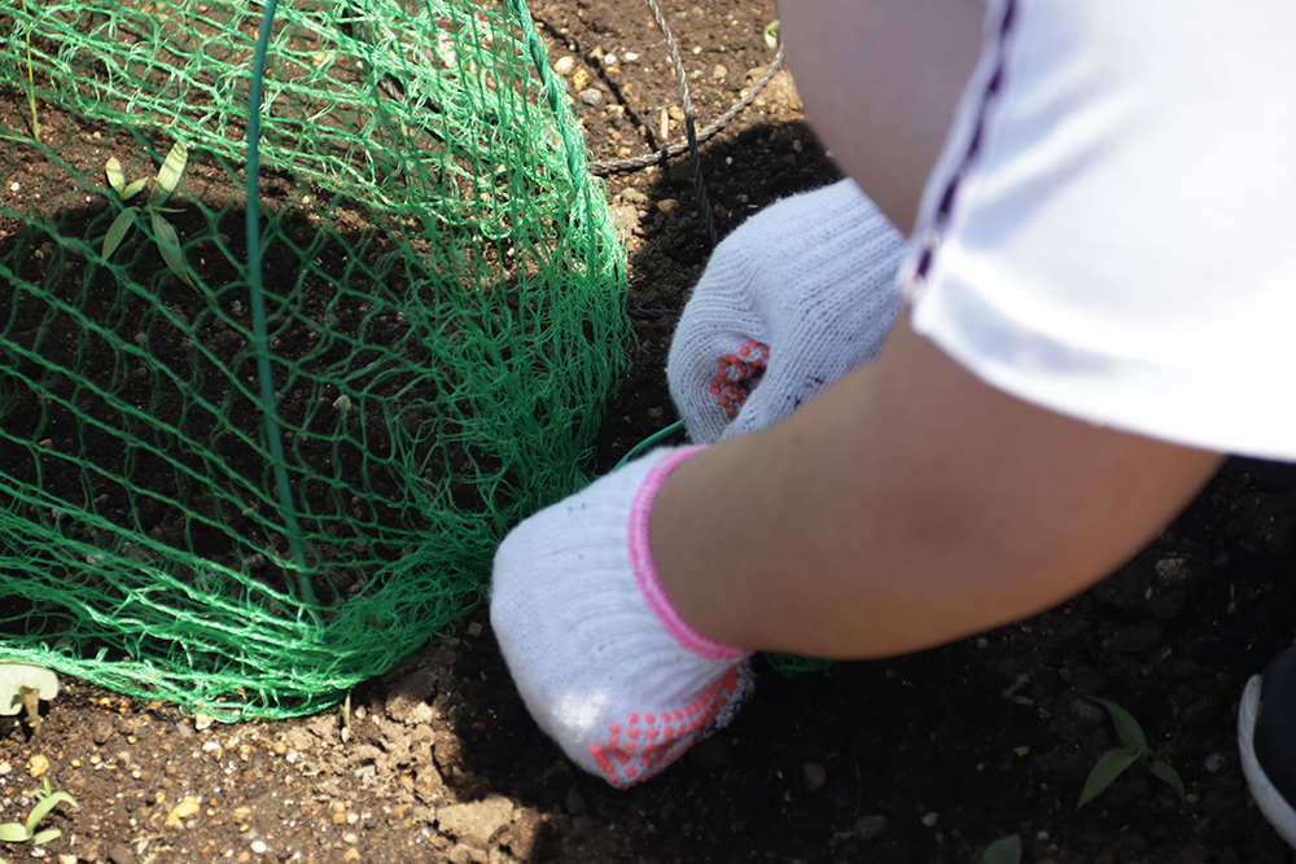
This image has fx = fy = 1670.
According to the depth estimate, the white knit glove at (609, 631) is 514 millimetres from the camera.
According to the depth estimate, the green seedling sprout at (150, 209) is 646 millimetres from the camera.
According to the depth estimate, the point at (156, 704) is 585 millimetres from the camera.
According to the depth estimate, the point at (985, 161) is 347 millimetres from the camera.
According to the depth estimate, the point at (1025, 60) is 345 millimetres from the camera.
